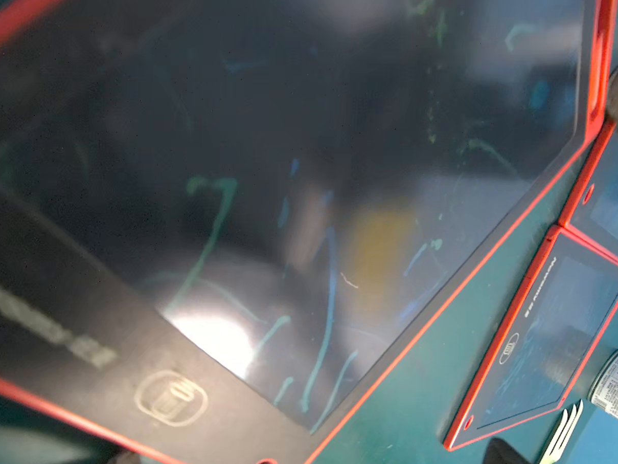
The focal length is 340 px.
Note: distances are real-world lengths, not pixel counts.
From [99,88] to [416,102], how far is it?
0.261 feet

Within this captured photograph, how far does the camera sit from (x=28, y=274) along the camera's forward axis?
2.53 inches

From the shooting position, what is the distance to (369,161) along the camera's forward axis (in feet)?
0.33

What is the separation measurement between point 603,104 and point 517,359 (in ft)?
0.49

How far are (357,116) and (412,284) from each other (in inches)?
2.68

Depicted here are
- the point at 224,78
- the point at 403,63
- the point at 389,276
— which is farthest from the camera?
the point at 389,276

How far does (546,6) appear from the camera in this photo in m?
0.12

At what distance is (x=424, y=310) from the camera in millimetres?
143

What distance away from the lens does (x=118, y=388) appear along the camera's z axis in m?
0.08

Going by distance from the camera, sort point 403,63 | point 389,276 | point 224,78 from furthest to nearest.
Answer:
point 389,276
point 403,63
point 224,78

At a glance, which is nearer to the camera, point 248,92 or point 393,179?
point 248,92

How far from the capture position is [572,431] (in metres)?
0.42

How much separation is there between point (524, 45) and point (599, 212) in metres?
0.15

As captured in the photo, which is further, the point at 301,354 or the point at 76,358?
the point at 301,354

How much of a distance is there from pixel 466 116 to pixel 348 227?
0.06m

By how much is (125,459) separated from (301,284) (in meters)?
0.06

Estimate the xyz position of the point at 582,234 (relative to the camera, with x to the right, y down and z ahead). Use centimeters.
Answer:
(16.6, 0.2, 20.7)

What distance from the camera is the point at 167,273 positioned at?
78 millimetres

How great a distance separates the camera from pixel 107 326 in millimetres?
75

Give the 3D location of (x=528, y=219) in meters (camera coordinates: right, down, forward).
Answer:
(0.109, -0.005, 0.169)

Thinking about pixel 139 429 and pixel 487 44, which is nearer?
pixel 139 429

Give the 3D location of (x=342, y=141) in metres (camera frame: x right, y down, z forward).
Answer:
(0.009, -0.022, 0.092)

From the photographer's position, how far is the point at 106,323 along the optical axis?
0.245 ft
